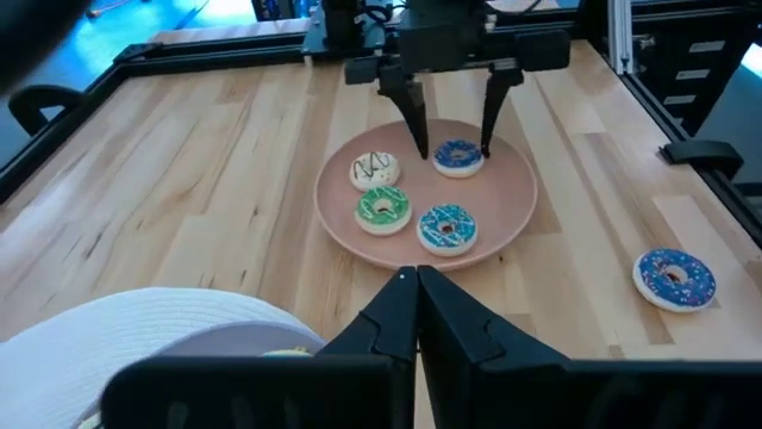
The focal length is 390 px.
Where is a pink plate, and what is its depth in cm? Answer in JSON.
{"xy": [495, 194], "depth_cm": 35.1}
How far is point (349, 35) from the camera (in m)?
0.580
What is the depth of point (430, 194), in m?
0.363
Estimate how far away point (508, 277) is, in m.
0.300
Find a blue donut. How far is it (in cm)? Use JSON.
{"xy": [688, 292], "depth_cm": 26.1}
